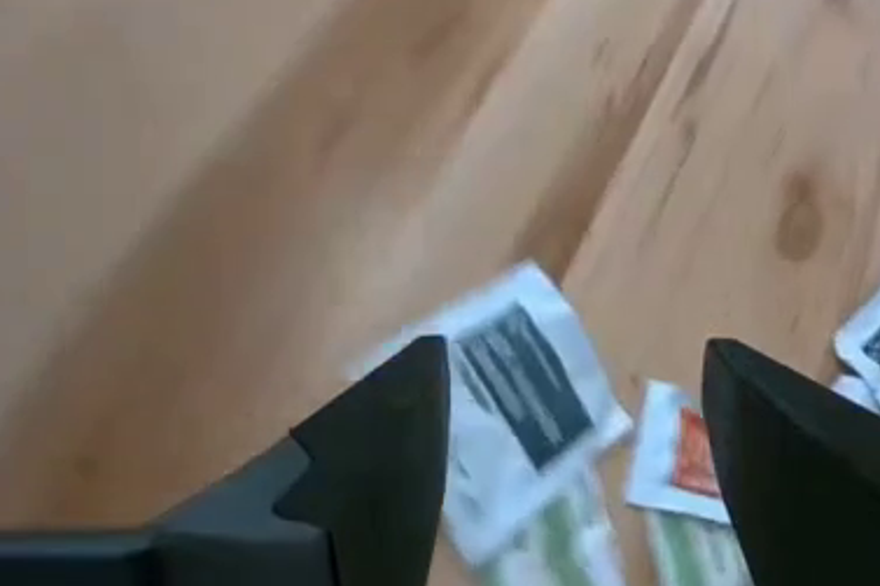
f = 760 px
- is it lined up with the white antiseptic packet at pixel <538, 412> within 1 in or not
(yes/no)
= No.
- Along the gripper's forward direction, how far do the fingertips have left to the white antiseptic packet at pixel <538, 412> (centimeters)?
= 6.2
